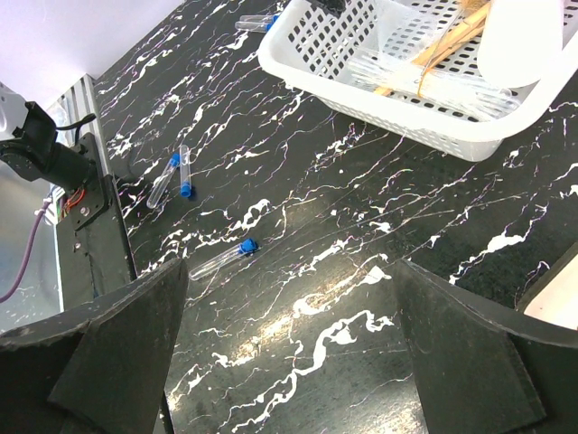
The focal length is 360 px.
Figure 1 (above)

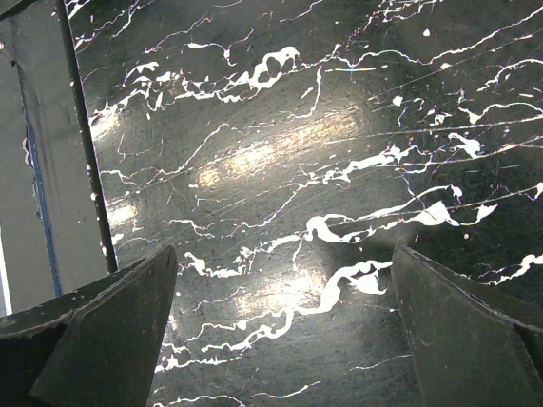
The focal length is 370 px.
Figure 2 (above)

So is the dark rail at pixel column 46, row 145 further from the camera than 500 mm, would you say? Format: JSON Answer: {"answer": false}
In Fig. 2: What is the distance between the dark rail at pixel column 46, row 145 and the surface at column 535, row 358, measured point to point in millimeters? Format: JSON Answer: {"answer_mm": 405}
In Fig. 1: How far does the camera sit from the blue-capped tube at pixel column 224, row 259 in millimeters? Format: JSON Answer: {"answer_mm": 398}
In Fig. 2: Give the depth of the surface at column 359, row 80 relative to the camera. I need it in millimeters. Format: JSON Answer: {"answer_mm": 259}
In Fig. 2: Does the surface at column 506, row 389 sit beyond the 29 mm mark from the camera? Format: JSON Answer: {"answer": true}
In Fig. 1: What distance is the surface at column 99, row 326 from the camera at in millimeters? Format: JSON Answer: {"answer_mm": 82}
